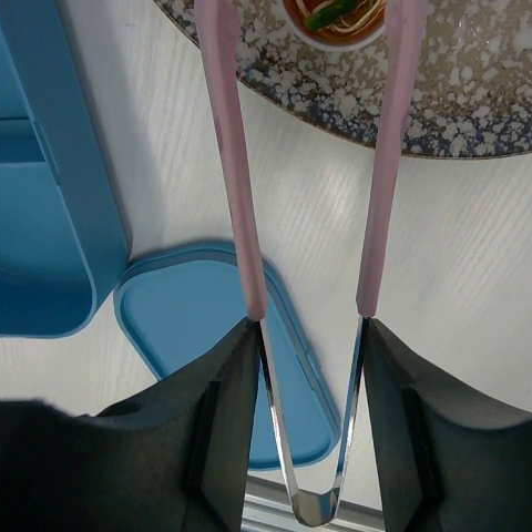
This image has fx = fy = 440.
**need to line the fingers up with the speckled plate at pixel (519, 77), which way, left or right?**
Right

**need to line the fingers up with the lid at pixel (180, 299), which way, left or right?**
Left

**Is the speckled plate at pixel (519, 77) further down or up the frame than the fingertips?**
Up

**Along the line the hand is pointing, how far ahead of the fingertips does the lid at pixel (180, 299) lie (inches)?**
~2.4in

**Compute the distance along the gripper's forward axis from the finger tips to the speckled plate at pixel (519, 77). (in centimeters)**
~8.2cm

